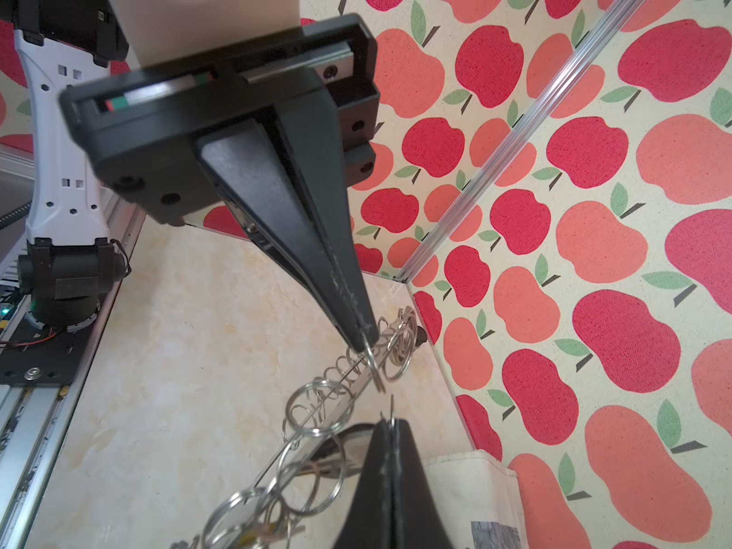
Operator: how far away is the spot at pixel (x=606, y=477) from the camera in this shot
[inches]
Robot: Approx. 21.0 in
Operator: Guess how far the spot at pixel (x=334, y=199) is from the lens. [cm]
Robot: Approx. 10.2 cm
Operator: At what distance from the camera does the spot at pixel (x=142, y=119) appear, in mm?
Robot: Approx. 93 mm
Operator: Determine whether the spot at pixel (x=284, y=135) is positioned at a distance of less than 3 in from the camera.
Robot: No
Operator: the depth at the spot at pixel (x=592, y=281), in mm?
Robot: Approx. 606 mm
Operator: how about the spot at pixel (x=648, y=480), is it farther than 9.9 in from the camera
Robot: Yes
